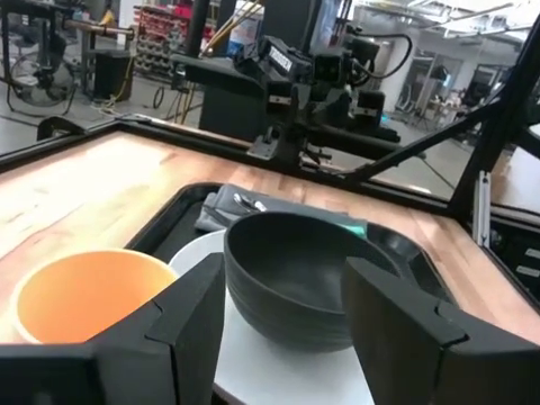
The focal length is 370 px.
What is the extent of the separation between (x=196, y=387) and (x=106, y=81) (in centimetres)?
488.0

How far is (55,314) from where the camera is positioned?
0.198 metres

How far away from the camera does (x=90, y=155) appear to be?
55.3 centimetres

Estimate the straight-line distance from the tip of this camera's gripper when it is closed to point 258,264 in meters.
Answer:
0.224

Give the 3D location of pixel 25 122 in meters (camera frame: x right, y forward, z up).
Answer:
(-2.320, 3.307, 0.763)

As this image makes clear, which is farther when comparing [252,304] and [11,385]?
[252,304]

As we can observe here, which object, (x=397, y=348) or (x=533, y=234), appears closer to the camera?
(x=397, y=348)

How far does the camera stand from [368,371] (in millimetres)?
88

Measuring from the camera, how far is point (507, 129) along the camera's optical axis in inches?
31.57

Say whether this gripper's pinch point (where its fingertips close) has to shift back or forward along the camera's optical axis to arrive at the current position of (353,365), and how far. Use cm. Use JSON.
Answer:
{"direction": "forward", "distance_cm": 16.9}

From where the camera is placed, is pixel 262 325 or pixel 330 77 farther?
pixel 330 77

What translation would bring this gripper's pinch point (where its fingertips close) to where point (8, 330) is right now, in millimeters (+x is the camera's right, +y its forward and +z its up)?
(-194, 141, -72)

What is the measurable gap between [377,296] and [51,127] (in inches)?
27.25

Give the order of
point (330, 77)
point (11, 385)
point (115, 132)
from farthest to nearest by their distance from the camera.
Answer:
point (115, 132) > point (330, 77) > point (11, 385)

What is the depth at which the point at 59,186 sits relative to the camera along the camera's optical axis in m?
0.451

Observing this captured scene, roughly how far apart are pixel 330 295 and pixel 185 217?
0.636ft

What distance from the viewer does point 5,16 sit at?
3.703 m

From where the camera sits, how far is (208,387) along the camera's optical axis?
84mm

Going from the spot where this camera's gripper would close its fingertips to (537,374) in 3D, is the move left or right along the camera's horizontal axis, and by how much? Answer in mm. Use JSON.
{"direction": "right", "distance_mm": 27}

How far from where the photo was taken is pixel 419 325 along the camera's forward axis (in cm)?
6.7

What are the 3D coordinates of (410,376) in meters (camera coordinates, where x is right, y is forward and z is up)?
(0.027, 0.070, -0.033)

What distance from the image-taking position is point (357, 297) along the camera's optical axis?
9.4 cm

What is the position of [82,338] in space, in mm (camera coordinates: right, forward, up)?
(-116, 218, -84)

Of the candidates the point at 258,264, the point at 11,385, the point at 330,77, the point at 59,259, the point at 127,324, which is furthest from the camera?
the point at 330,77

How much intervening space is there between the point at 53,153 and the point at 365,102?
481 millimetres

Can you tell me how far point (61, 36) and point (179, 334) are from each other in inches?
193.82
